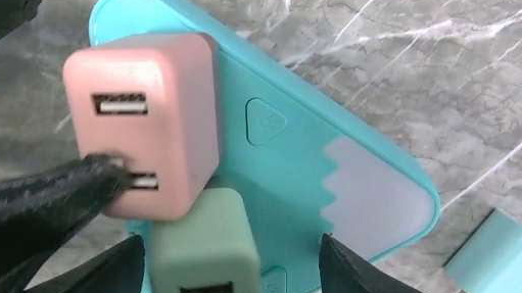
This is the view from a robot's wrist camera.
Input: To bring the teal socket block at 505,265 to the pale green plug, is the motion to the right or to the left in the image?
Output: left
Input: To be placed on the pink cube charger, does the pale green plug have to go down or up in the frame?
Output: up
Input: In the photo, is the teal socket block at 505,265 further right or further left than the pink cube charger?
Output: right
